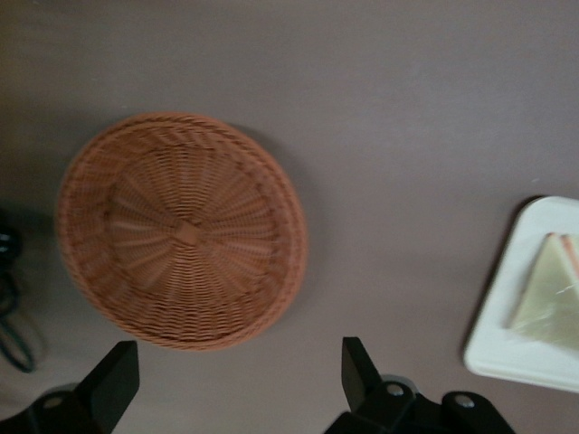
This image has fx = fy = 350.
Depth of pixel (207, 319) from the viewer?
Close to 46.3 centimeters.
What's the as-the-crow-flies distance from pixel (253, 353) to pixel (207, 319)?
That's roughly 9.7 centimeters.
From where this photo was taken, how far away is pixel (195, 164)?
Somewhere near 41.5 centimeters.
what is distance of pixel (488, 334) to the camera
48.6 centimeters or so.
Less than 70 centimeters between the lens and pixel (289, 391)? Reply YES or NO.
YES.
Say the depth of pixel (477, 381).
51.3 centimeters from the camera.
